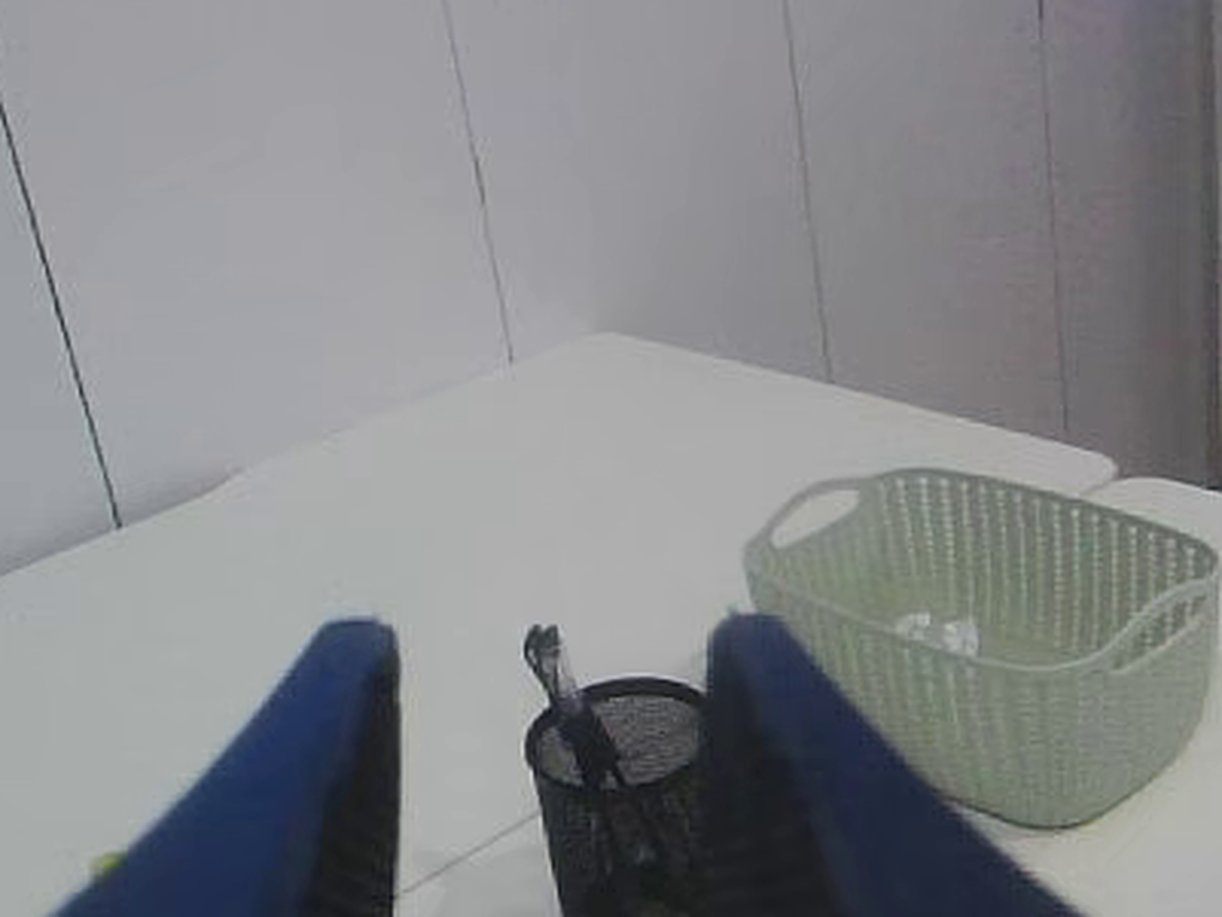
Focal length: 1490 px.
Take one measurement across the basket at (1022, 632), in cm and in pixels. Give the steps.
Physical size ≈ 21.1 cm
Edge pixels: (752, 587), (1201, 699)
Size in pixels = √((1201 − 752)² + (699 − 587)²) = 463 px
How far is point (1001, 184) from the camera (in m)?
1.828
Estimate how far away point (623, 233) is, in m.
1.502
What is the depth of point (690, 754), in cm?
62.4
